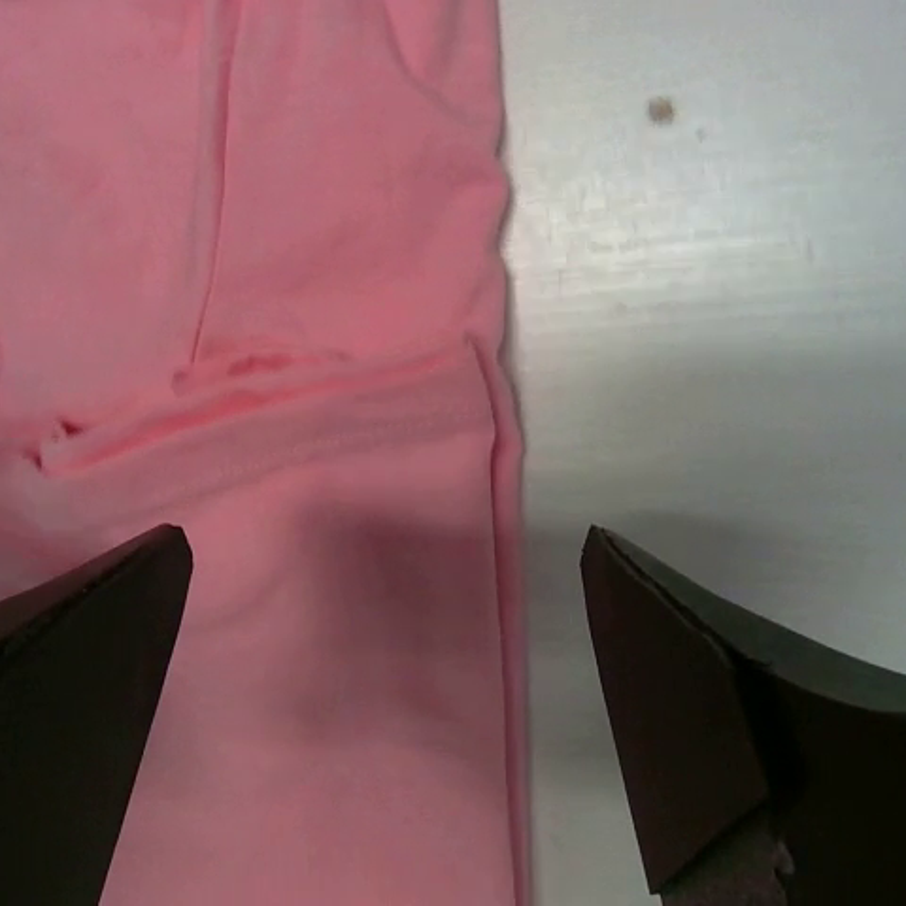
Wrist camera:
### how far till the fingertips are even with the pink cloth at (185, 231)
[1] 46.6 centimeters
[2] 23.0 centimeters
[3] 11.3 centimeters
[3]

### Is the pink cloth leftward or rightward of the gripper?
[1] right
[2] left
[2]

